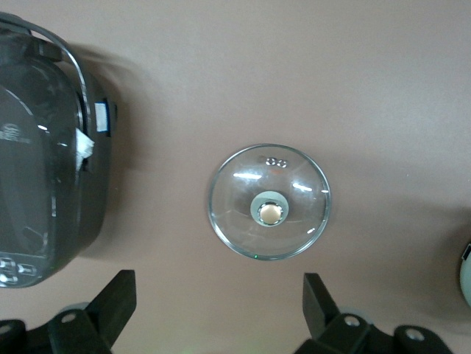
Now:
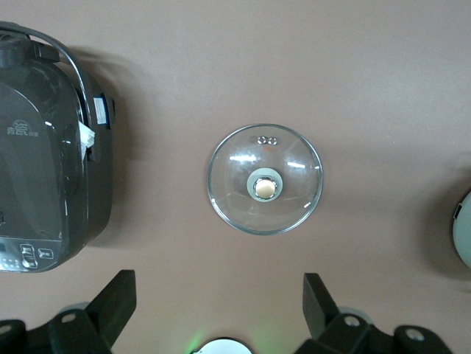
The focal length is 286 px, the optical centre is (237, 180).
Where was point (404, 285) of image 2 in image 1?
[404, 322]
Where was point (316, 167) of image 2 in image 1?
[324, 191]
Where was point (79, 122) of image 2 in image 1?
[77, 130]
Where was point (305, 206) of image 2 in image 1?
[310, 231]
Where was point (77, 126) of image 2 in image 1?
[74, 133]
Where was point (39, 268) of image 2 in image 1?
[18, 284]
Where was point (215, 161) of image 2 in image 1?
[219, 178]
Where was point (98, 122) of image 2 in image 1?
[98, 130]
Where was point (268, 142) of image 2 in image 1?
[277, 164]
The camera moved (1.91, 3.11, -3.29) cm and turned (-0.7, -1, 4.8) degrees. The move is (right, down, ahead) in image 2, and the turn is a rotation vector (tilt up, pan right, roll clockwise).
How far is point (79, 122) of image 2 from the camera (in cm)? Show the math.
Same point in image 1: (77, 130)
Lens distortion: small
Corrected for the turn = (77, 130) rotated by (0.7, 1, -4.8) degrees = (79, 140)
Shift in y = 140 - 122 = 18 px
Pixels from centre = 140 - 180 = -40 px
Depth = (focal length * move down - pixels from centre * move ahead) / shift = (286 * 3.11 - (-40) * (-3.29)) / 18 = (889.46 - 131.6) / 18 = 757.86 / 18 = 42.1 cm
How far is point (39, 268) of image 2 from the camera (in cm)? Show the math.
Same point in image 1: (18, 284)
Lens distortion: small
Corrected for the turn = (18, 284) rotated by (0.7, 1, -4.8) degrees = (36, 296)
Shift in y = 296 - 268 = 28 px
Pixels from centre = 296 - 180 = 116 px
Depth = (focal length * move down - pixels from centre * move ahead) / shift = (286 * 3.11 - 116 * (-3.29)) / 28 = (889.46 - (-381.64)) / 28 = 1271.1 / 28 = 45.4 cm
